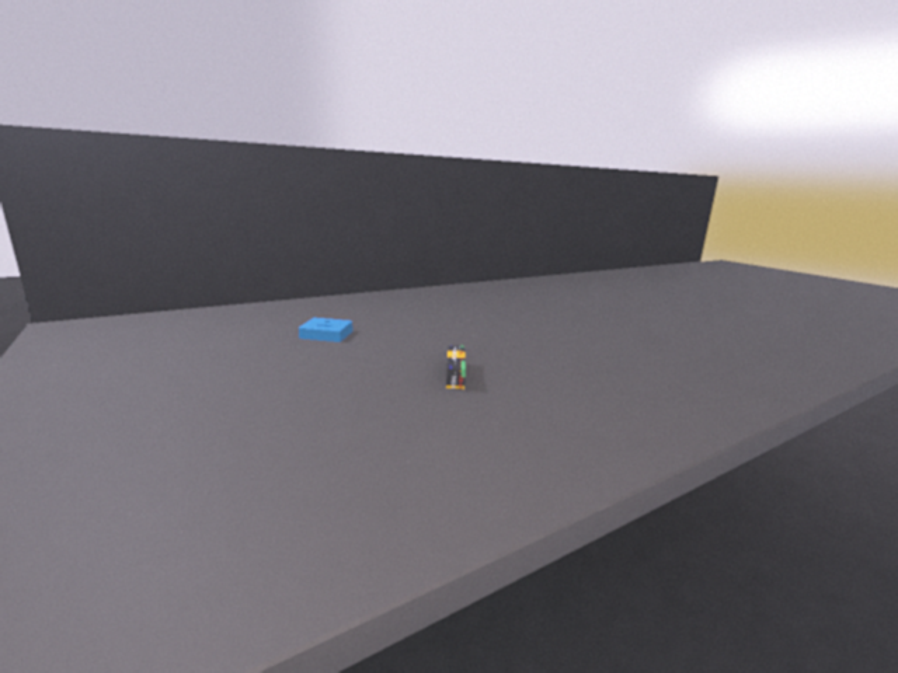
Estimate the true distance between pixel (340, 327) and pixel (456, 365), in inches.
9 inches.

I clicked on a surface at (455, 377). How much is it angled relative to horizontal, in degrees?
90 degrees.

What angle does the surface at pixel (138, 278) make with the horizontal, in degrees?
90 degrees.

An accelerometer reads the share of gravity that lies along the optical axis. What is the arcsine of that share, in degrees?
19 degrees.

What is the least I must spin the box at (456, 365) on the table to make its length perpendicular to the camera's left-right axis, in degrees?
0 degrees.

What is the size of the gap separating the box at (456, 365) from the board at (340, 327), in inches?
6 inches.

